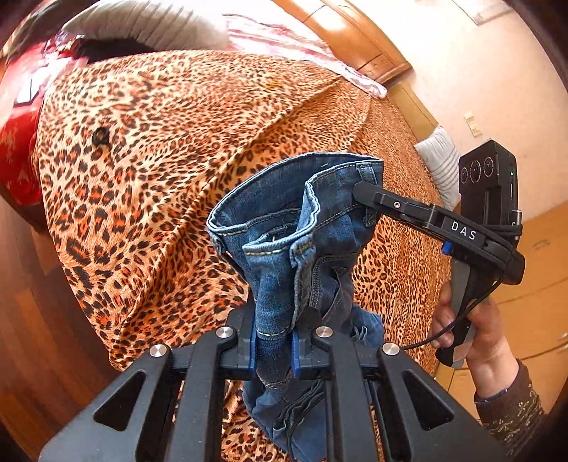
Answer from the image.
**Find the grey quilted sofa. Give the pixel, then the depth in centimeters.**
I can't spot any grey quilted sofa.

**Of the spot at (286,358) and the spot at (410,152), which is a longer way from the camera?**
Farther: the spot at (410,152)

**I want to know how far the jeans at (284,249) is from the camera. I need it in centimeters.**
The jeans at (284,249) sit about 7.6 centimeters away.

**Where along the depth axis is the leopard-print bedspread at (160,160), counting from the camera (centimeters)?**
Depth: 21.4 centimeters.

**As seen in the photo, which lies farther from the camera: the spot at (338,112) or the spot at (307,323)?**
The spot at (338,112) sits farther back.

